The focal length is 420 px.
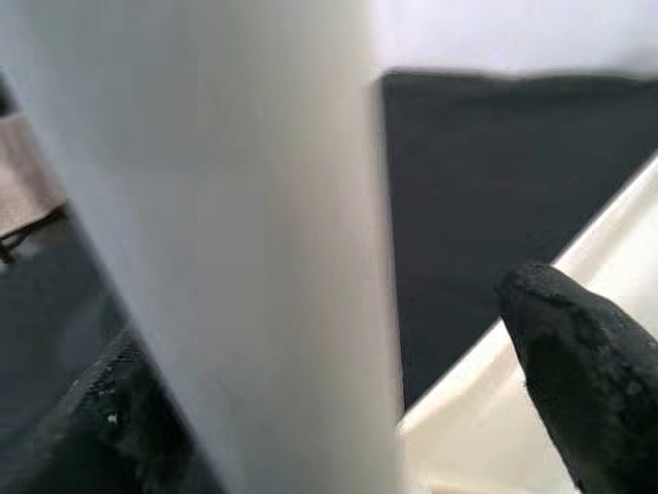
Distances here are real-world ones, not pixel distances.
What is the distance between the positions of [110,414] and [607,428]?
0.240ft

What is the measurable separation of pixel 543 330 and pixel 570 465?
0.072 feet

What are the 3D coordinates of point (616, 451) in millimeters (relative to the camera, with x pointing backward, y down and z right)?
(-60, 30, 42)

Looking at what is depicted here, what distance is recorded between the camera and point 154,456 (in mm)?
64

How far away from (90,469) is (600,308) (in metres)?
0.081

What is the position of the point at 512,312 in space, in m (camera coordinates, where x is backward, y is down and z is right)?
(-0.085, 0.014, 0.038)

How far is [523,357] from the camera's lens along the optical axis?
3.20 inches

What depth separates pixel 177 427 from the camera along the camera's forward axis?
0.222ft

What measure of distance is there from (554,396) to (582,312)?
1.5 cm

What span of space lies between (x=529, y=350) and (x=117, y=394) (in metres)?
0.072

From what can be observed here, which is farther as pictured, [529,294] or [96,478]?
[529,294]

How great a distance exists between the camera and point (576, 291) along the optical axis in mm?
75

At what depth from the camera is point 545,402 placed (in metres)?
0.073

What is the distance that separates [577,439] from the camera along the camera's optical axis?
0.066 metres

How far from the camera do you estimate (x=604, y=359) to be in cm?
6.2

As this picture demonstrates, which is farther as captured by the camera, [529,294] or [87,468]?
[529,294]

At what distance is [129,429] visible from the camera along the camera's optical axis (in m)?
0.062

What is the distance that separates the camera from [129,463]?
0.200 ft

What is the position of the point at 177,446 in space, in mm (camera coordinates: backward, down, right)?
(-67, 33, -24)
